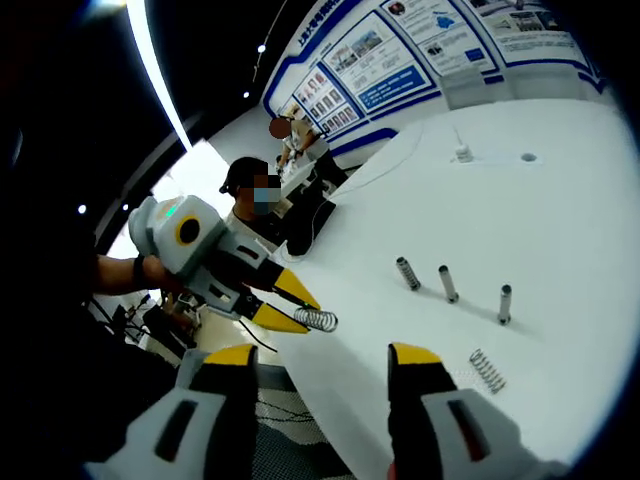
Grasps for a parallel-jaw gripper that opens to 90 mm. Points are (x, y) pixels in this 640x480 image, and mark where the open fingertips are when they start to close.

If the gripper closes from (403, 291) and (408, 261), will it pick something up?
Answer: Yes

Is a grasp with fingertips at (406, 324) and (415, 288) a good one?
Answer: No

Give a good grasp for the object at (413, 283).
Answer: [[394, 280], [423, 268]]

